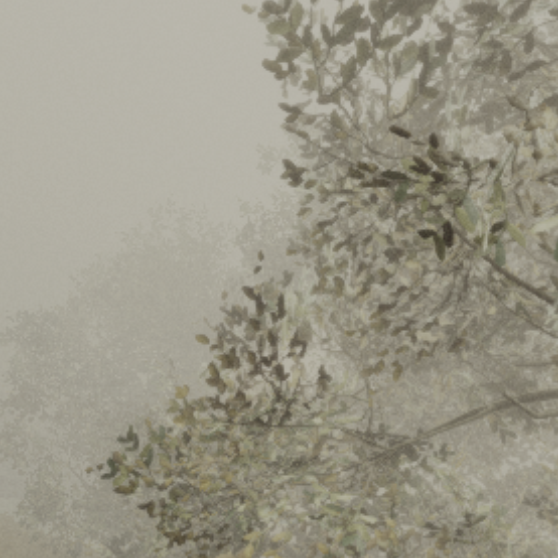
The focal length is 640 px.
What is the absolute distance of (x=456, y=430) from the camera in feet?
49.6

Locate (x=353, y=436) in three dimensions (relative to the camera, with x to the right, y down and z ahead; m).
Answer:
(0.77, 1.68, 6.66)

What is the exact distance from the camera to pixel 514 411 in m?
9.90

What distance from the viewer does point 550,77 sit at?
2.57 metres

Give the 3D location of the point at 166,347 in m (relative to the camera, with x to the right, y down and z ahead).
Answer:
(-5.48, 3.45, 30.72)

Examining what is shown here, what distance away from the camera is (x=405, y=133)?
3.15m

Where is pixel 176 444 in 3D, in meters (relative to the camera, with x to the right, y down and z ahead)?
(-1.17, 1.90, 7.13)

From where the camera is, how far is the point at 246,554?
6.51 meters

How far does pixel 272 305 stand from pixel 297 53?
3.72 meters

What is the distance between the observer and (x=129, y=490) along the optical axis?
22.1 ft

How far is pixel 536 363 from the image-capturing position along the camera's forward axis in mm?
8070

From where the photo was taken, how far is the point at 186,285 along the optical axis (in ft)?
101

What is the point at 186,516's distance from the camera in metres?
6.95

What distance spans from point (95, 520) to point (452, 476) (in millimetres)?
21149
